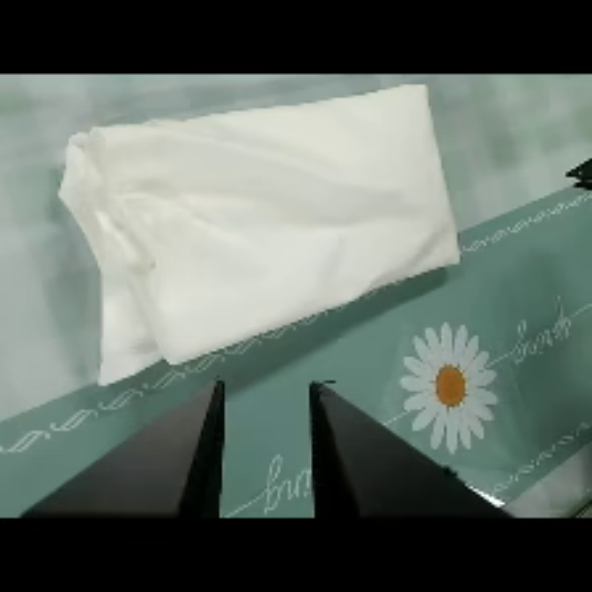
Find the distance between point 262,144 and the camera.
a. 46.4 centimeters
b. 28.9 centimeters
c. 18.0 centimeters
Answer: a
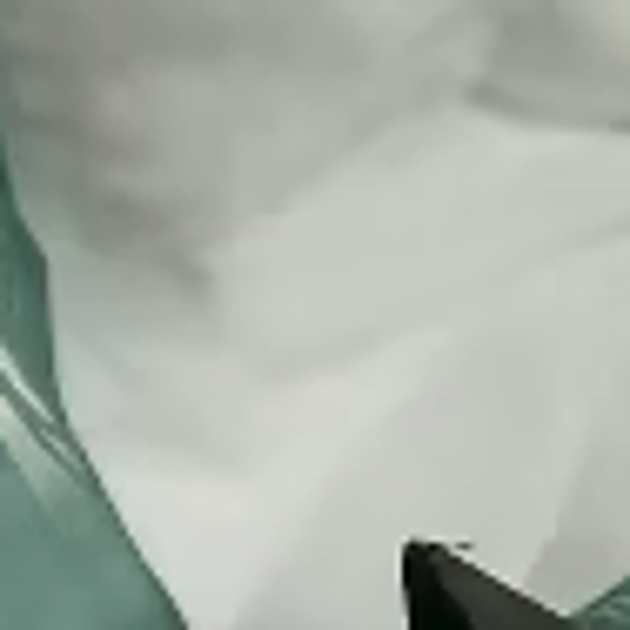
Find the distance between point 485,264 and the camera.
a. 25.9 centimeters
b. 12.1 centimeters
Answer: a
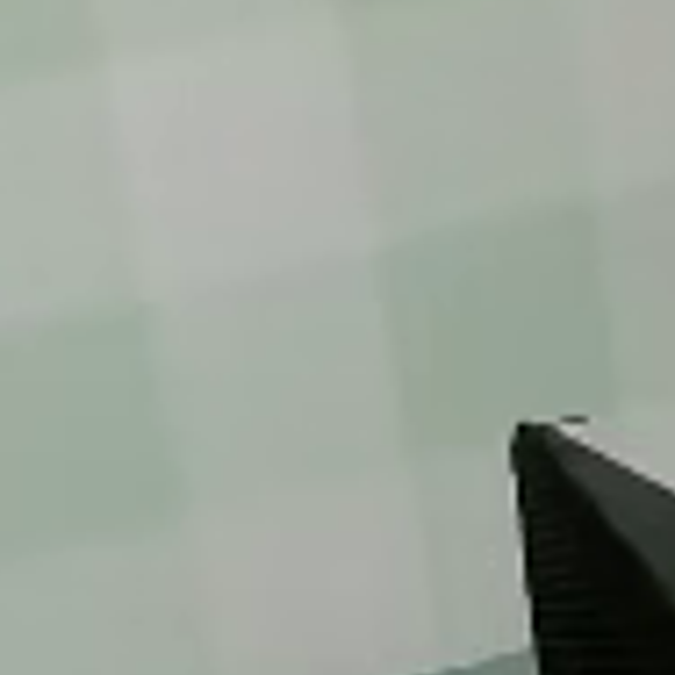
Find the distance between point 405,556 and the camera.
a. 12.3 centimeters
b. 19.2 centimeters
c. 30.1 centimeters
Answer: c
